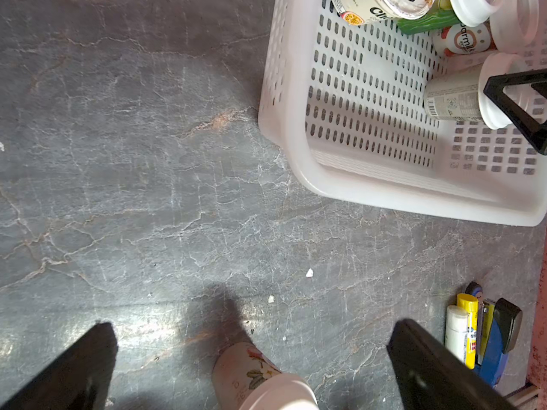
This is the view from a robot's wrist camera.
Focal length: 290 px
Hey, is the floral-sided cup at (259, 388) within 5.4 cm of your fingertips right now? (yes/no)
no

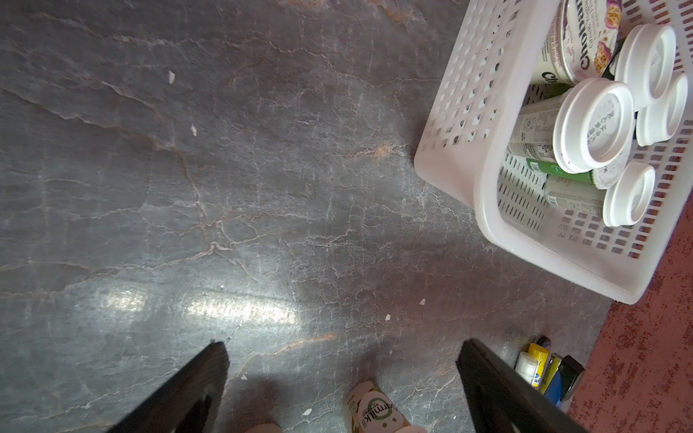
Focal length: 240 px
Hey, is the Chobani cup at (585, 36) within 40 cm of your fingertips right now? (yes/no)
yes

